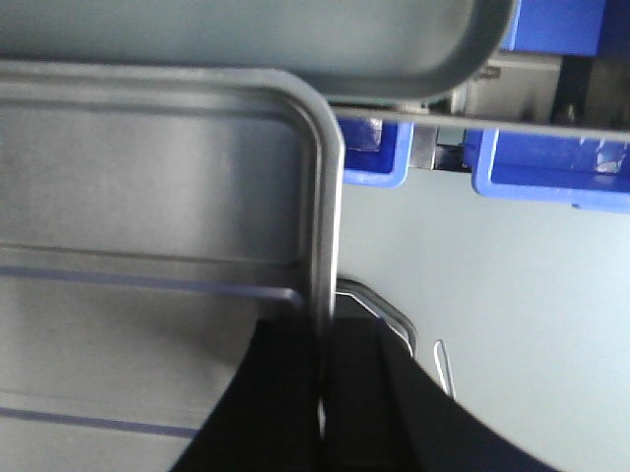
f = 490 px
camera to the spot at (108, 368) longer than camera to the spot at (304, 214)?
(A) Yes
(B) No
A

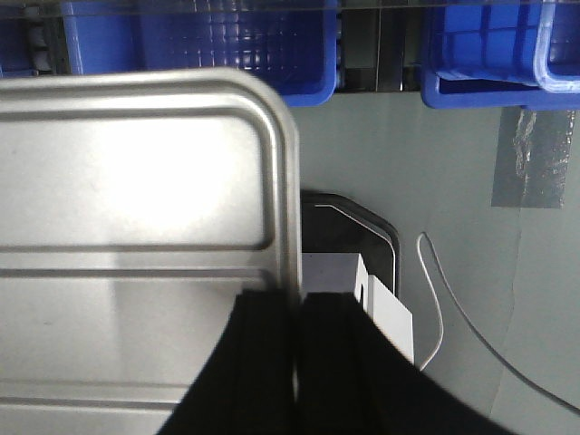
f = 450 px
camera to the spot at (254, 396) longer than camera to the spot at (464, 65)?
(A) No
(B) Yes
A

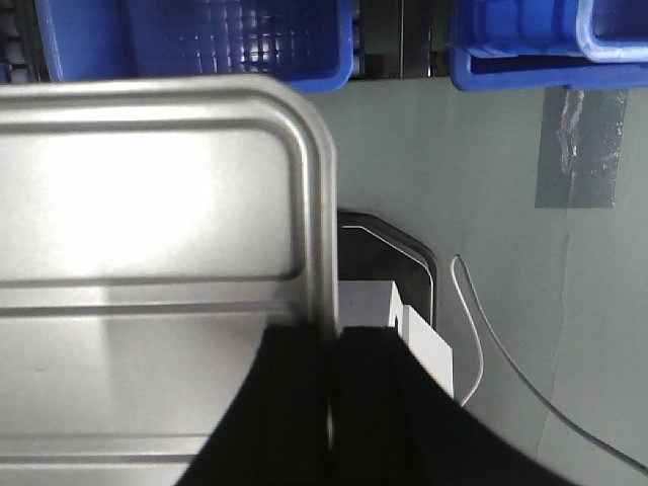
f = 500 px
camera to the spot at (143, 406) longer than camera to the spot at (568, 352)?
(A) No
(B) Yes
A

